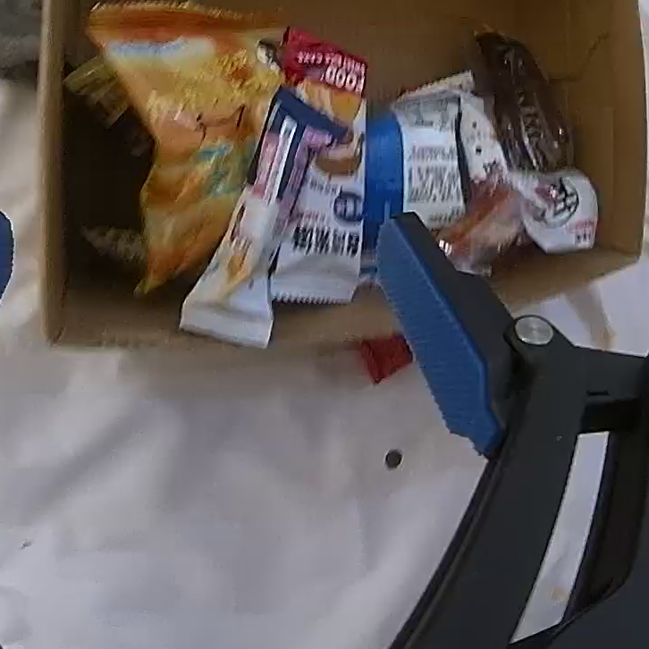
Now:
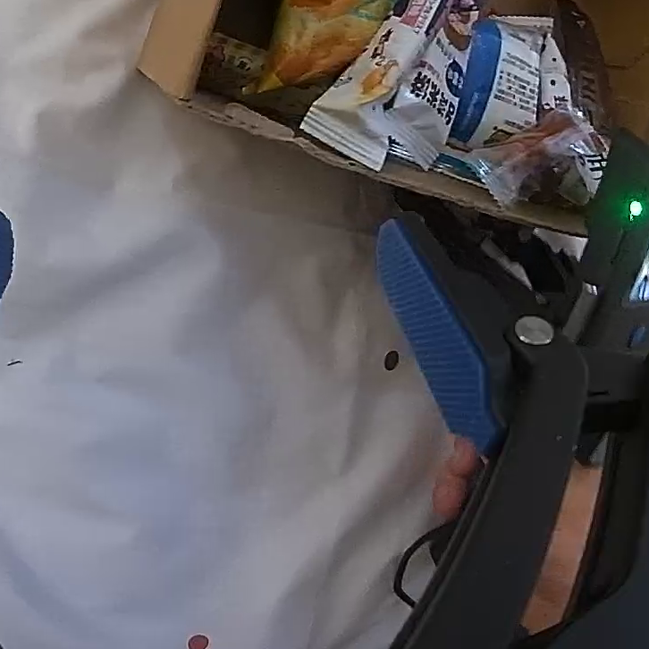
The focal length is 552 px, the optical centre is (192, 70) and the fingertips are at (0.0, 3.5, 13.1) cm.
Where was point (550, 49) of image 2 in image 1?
[467, 115]
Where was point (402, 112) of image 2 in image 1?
[293, 268]
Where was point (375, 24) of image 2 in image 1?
[233, 197]
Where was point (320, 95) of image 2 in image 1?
[192, 288]
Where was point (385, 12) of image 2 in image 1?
[241, 180]
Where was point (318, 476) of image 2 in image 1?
[342, 580]
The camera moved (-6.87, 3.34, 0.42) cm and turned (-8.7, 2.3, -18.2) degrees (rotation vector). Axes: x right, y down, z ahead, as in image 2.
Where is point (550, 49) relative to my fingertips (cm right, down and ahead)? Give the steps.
Match in image 1: (467, 115)
Lens distortion: too large to triangulate
Estimated depth ≈ 23.1 cm
Right of the camera ≈ 17.7 cm
Down from the camera ≈ -1.1 cm
From the fingertips = (right, down, depth) - fingertips = (17.7, -1.1, 23.1) - (0.0, 3.5, 13.1) = (17.7, -4.6, 10.0) cm
If I closed now, would that point be between the fingertips? no
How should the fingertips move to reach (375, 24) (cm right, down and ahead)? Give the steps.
Match in image 1: (233, 197)
Lens distortion: small
Corrected for the turn = (233, 197) rotated by (8.7, -2.3, 18.2) degrees = (183, 115)
Parallax in x = 183 - 375 = -192 px
Pixels from centre = 183 - 192 = -9 px
Depth = (focal length · move right - pixels from centre · move ahead) / parallax = (552 · (-6.87) - (-9) · 0.42) / (-192) = (-3792.24 - (-3.78)) / (-192) = -3788.46 / (-192) = 19.7 cm
Right of the camera ≈ 6.8 cm
Down from the camera ≈ -1.7 cm
From the fingertips = (right, down, depth) - fingertips = (6.8, -1.7, 19.7) - (0.0, 3.5, 13.1) = (6.8, -5.2, 6.6) cm
If I closed now, would that point be between the fingertips? no
